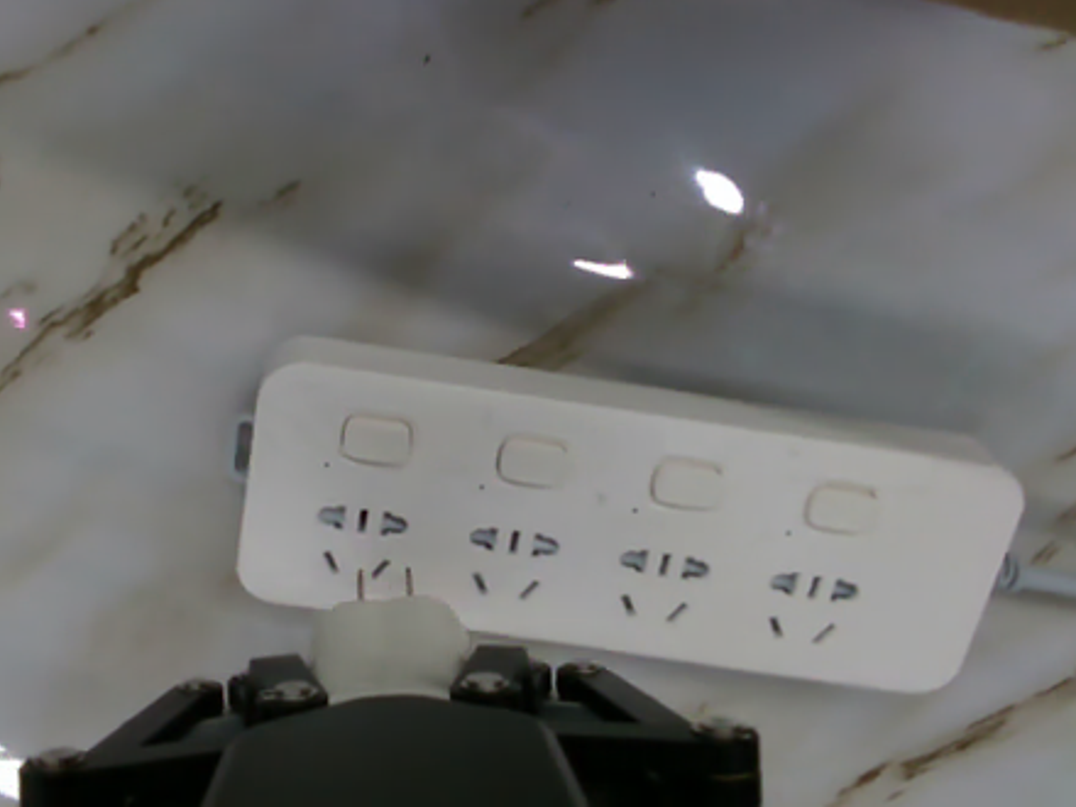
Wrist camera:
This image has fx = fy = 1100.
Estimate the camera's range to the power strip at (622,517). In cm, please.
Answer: 30.1 cm.
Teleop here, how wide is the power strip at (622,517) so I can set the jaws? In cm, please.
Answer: 7.6 cm.
